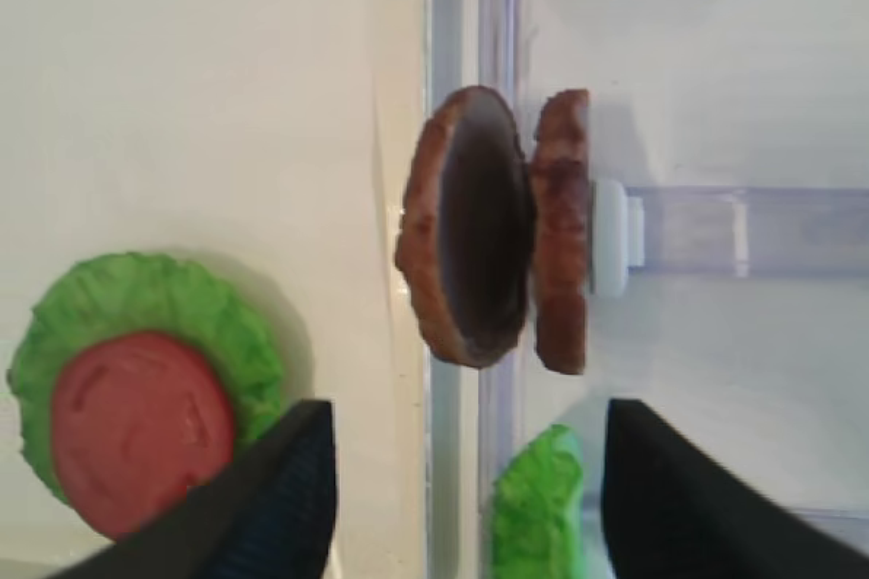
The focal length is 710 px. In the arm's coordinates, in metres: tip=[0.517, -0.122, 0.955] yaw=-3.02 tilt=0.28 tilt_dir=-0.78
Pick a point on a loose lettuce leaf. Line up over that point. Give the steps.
Loose lettuce leaf: at (540, 554)
Going straight down, the gripper lands at: (535, 307)
Offset right in the image ≈ 0.003 m
Offset up in the image ≈ -0.102 m
Image right, in the arm's axes = (cos(yaw), sin(yaw)) = (cos(-3.02), sin(-3.02)) = (-0.993, -0.121)
Image up, in the arm's axes = (-sin(yaw), cos(yaw)) = (0.121, -0.993)
Move = offset right · image right + offset up · image up = 0.003 · (-0.993, -0.121) + (-0.102) · (0.121, -0.993) = (-0.015, 0.101) m
New position = tip + move = (0.517, -0.122) + (-0.015, 0.101) = (0.502, -0.021) m
Length of the move = √((-0.015)² + 0.101²) = 0.102 m
Lined up before the move (within 0.02 m)? 0.102 ≥ 0.02, so no
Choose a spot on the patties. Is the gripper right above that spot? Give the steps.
Patties: at (489, 250)
Going straight down, the gripper lands at: (535, 307)
Offset right in the image ≈ -0.013 m
Offset up in the image ≈ 0.024 m
Image right, in the arm's axes = (cos(yaw), sin(yaw)) = (cos(-3.02), sin(-3.02)) = (-0.993, -0.121)
Image up, in the arm's axes = (-sin(yaw), cos(yaw)) = (0.121, -0.993)
Move = offset right · image right + offset up · image up = -0.013 · (-0.993, -0.121) + 0.024 · (0.121, -0.993) = (0.016, -0.022) m
New position = tip + move = (0.517, -0.122) + (0.016, -0.022) = (0.533, -0.144) m
Length of the move = √(0.016² + (-0.022)²) = 0.027 m
Lined up (within 0.02 m)? 0.027 ≥ 0.02, so no
